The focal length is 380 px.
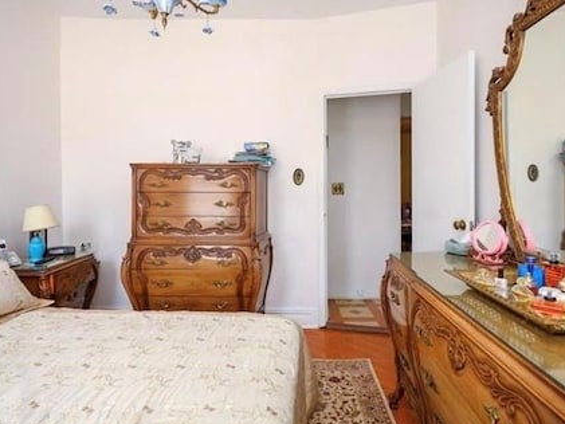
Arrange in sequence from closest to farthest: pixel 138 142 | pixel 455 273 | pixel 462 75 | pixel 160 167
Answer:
pixel 455 273, pixel 462 75, pixel 160 167, pixel 138 142

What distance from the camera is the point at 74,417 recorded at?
2.95 ft

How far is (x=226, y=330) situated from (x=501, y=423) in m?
0.94

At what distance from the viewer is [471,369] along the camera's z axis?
1.05 metres

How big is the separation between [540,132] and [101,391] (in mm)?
1800

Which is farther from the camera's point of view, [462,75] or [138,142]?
[138,142]

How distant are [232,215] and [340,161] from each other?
1.71m

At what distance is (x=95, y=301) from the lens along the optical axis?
128 inches

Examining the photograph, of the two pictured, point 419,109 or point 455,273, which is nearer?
point 455,273

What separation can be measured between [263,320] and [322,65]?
2.28 meters

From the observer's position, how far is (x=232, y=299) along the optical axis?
2.69 metres

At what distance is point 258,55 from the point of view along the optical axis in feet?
10.3

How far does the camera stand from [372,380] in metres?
2.28

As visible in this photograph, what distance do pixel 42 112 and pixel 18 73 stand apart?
36 centimetres

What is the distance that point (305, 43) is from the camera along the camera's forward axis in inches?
122

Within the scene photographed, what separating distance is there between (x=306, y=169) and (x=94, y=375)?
236 cm

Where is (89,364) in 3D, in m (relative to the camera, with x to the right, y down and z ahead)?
(-0.60, 0.47, 1.17)

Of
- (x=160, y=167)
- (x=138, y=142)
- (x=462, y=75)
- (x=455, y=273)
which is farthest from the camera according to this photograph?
(x=138, y=142)

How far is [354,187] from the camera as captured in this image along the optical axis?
13.1ft

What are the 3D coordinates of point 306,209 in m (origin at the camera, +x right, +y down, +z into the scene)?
(0.20, -0.02, 3.20)

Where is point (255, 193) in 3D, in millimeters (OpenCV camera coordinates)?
(-198, -134, 2729)

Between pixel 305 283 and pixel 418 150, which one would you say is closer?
pixel 418 150

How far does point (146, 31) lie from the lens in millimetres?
3116
